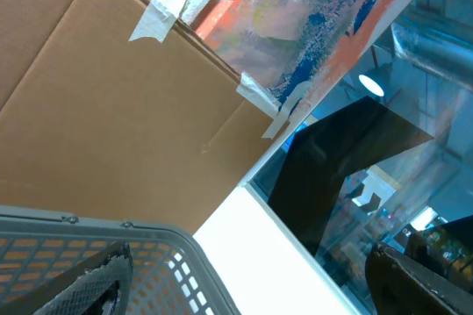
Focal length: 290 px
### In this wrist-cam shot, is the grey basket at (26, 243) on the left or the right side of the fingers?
Left

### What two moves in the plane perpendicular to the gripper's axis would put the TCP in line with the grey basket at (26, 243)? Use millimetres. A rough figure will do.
305 mm to the left and 206 mm down

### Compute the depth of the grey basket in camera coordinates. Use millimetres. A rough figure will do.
389 mm

